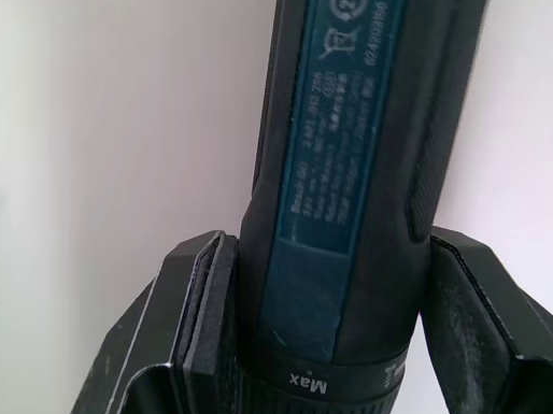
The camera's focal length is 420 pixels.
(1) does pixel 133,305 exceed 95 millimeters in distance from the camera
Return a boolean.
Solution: false
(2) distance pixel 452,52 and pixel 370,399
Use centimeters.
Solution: 6.3
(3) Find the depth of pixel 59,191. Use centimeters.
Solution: 12.5
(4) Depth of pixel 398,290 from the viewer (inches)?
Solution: 2.9
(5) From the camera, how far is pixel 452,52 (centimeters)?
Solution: 6.3
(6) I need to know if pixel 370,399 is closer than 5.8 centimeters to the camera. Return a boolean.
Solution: false
